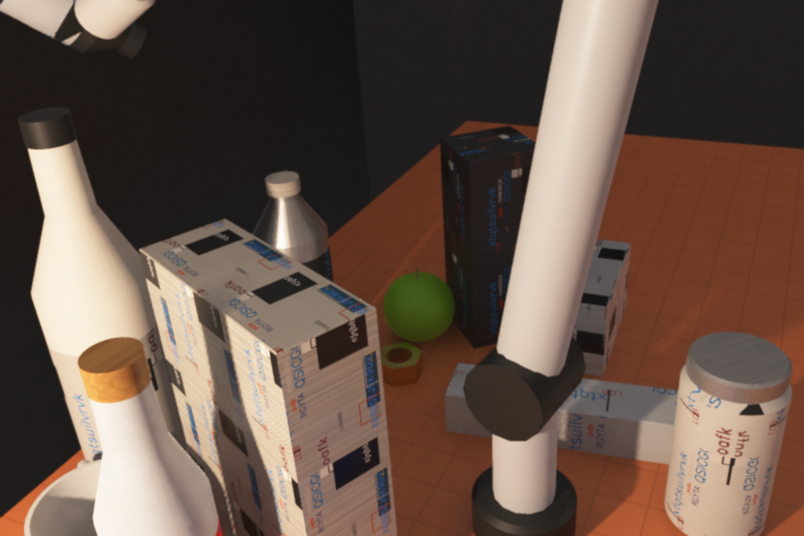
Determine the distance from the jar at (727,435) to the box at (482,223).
28.7 centimeters.
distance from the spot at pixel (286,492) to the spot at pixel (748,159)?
93.7 centimeters.
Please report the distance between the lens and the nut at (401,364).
71.5 centimeters.
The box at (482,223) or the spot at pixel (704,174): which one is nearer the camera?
The box at (482,223).
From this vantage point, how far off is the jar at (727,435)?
49.0 centimeters.
